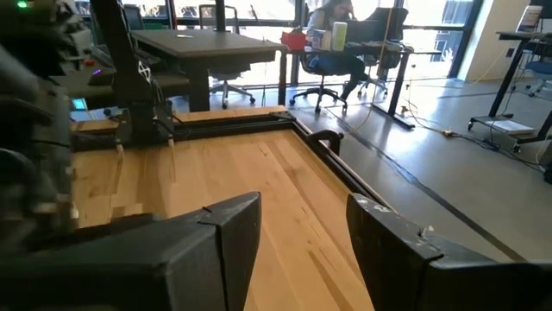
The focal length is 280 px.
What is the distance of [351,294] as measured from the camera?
340 mm

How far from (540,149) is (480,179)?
41.28 inches

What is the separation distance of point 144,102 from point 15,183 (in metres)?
0.468

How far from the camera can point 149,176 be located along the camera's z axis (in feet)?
1.751

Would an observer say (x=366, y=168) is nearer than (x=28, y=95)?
No

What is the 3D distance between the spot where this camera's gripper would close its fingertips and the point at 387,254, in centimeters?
4.0

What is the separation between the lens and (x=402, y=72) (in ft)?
9.738

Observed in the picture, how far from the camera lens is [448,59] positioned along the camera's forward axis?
443.1 centimetres

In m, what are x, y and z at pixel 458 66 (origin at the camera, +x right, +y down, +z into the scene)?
(2.883, -1.454, 4.514)

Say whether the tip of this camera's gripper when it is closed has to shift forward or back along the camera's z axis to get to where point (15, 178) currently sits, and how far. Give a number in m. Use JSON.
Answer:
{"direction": "forward", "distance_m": 0.069}

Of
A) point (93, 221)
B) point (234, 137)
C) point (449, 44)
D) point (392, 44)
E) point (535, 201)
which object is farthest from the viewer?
point (449, 44)

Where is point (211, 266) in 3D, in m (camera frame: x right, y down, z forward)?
(-0.014, 0.022, 0.056)

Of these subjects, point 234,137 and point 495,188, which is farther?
point 495,188

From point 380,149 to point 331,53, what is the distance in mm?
977

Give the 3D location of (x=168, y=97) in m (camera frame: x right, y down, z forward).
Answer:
(-0.370, -0.191, 0.916)

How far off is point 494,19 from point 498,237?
3940 millimetres

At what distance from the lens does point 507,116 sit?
3149 mm

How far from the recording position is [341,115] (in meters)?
3.305

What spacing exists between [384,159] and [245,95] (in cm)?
183.5

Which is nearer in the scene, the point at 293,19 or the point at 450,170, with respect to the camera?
the point at 450,170

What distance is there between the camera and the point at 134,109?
24.10 inches

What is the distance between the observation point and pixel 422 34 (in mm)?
4038

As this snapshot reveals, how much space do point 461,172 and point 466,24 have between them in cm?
315.6

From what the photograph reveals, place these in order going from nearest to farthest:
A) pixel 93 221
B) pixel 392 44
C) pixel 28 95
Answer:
pixel 28 95 < pixel 93 221 < pixel 392 44

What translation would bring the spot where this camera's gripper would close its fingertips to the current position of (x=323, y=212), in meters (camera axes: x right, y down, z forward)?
(0.061, 0.078, 0.361)

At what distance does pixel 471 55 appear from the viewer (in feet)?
14.259

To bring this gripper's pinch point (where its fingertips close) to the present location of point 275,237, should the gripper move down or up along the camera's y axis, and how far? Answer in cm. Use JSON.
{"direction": "down", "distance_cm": 10.3}
